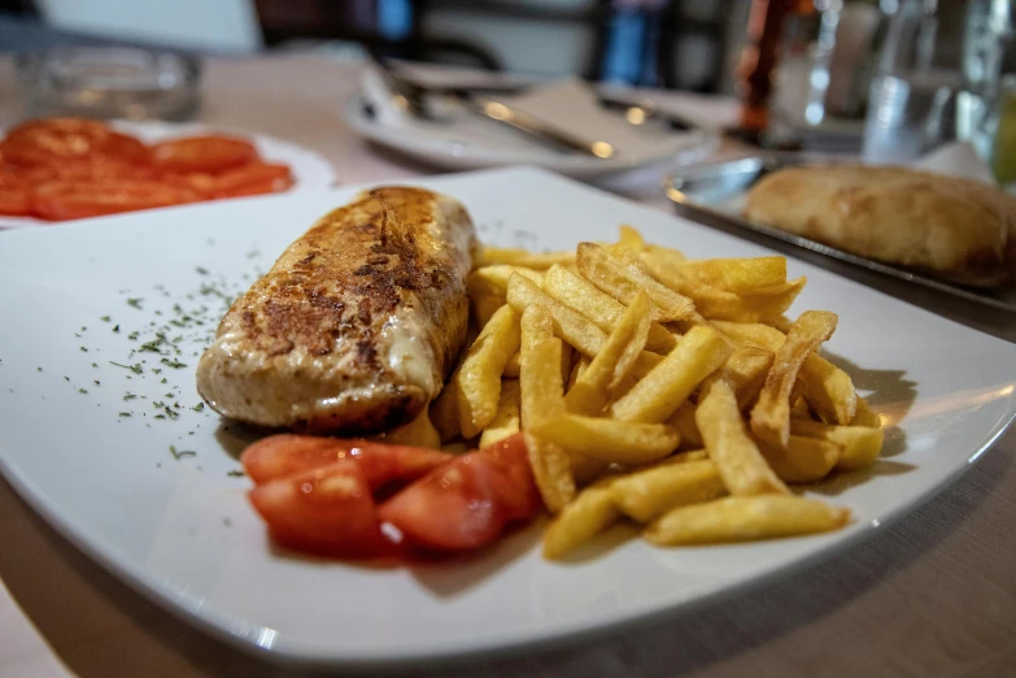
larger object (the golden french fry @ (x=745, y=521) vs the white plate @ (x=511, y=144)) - the white plate
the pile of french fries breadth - 14.0 cm
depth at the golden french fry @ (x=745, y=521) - 28.6 cm
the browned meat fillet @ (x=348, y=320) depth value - 34.7 cm
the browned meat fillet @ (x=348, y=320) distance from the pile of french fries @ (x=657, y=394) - 10.7 cm
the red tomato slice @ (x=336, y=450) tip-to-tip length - 6.3 cm
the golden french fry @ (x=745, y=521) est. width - 1.2 cm
